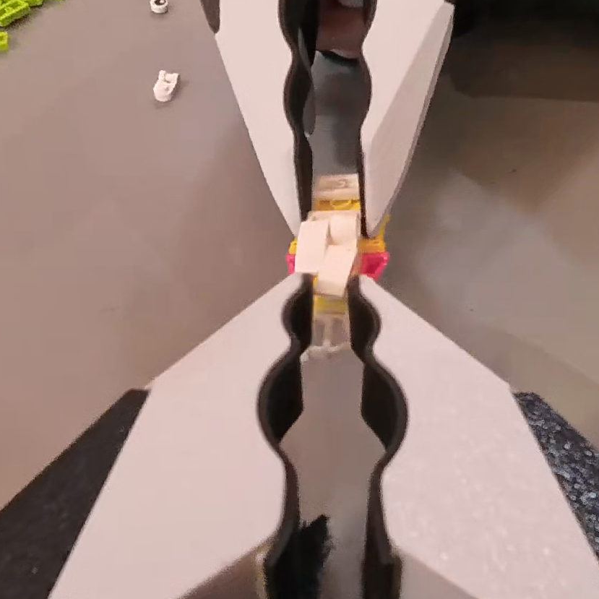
Question: what depth is point 241,261 at
(1) 43.6 cm
(2) 14.6 cm
(3) 30.3 cm
(4) 21.0 cm
Answer: (4) 21.0 cm

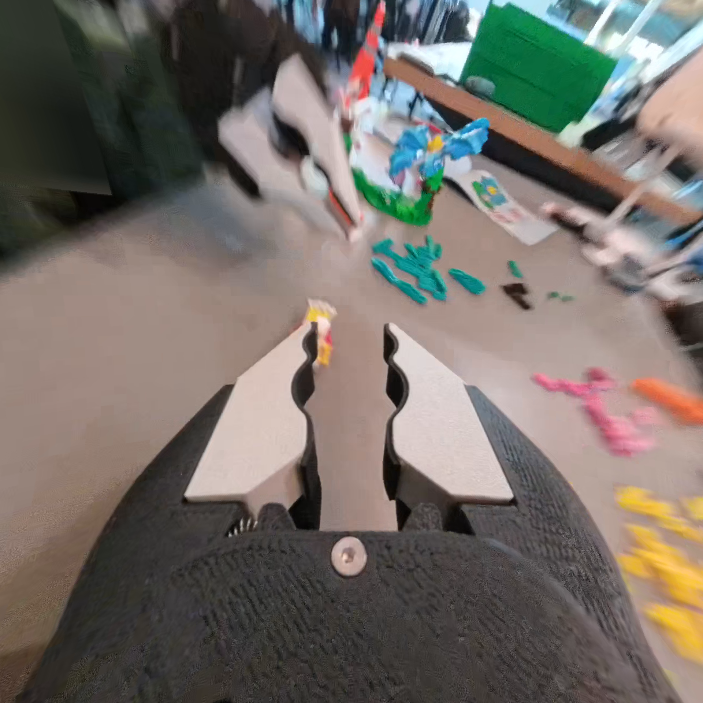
Question: what depth is point 699,415 at
(1) 7.3 cm
(2) 28.0 cm
(3) 14.3 cm
Answer: (2) 28.0 cm

